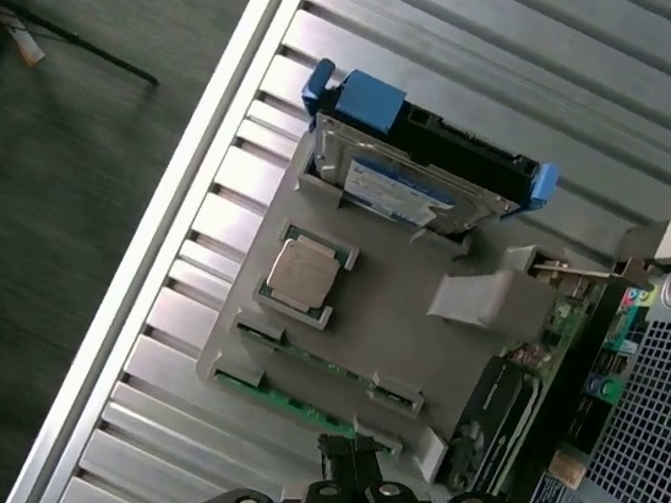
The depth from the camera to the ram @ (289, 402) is 338 mm.
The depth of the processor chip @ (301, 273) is 345 mm.
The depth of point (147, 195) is 1214 mm.
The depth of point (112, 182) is 1217 mm.
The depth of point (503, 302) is 225 mm.
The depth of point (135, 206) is 1211 mm.
